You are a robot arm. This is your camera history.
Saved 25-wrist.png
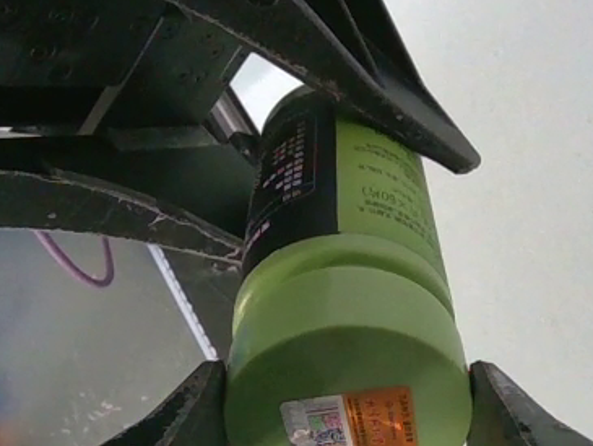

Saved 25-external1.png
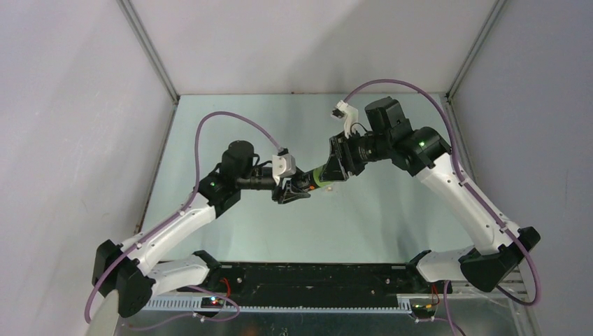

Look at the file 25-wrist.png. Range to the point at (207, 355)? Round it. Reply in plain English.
56 centimeters or so.
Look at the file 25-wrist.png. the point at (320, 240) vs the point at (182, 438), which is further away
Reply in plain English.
My answer is the point at (320, 240).
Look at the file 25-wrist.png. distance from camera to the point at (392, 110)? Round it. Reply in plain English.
That's 18 centimeters.
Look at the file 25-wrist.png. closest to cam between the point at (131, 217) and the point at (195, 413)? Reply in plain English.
Looks like the point at (195, 413).
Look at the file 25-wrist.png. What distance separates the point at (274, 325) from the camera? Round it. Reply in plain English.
Its depth is about 13 centimeters.
